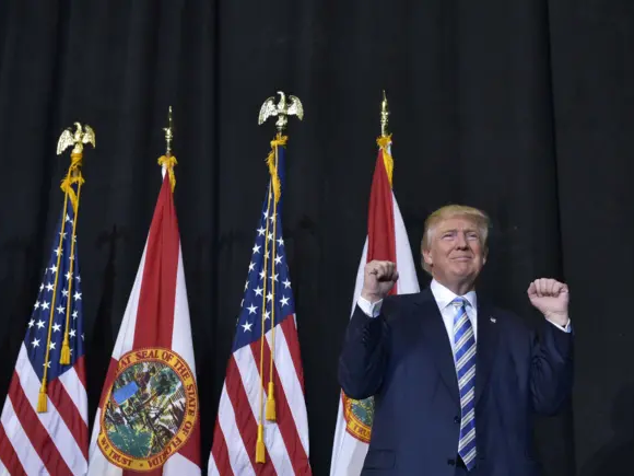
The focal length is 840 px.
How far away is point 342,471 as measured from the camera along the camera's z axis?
3.11 metres

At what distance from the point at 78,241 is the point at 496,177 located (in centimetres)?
207

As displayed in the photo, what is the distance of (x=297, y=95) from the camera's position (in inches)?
158

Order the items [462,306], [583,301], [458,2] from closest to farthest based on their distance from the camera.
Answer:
[462,306] → [583,301] → [458,2]

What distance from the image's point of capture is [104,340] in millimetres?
4020

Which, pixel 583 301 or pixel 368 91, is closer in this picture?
pixel 583 301

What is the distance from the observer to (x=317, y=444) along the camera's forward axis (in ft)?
11.8

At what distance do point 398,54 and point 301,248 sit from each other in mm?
1030

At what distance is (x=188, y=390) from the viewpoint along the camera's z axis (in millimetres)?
3444

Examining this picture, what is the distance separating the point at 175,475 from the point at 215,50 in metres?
2.10

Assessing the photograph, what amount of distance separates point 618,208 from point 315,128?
141 centimetres

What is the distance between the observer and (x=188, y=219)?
407 centimetres

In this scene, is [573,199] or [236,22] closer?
[573,199]

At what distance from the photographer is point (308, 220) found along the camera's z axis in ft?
12.6

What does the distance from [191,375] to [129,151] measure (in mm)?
1260

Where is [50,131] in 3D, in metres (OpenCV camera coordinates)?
(-1.41, -0.56, 4.49)

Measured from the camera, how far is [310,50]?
4.02 m

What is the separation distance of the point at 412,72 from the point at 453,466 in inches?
90.3

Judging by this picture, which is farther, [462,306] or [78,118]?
[78,118]

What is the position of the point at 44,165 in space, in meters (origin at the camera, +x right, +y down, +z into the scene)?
(-1.42, -0.38, 4.40)

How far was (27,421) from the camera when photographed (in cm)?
354

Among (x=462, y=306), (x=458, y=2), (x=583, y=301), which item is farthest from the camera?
(x=458, y=2)

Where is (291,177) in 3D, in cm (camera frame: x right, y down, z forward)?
(-12, -28, 393)
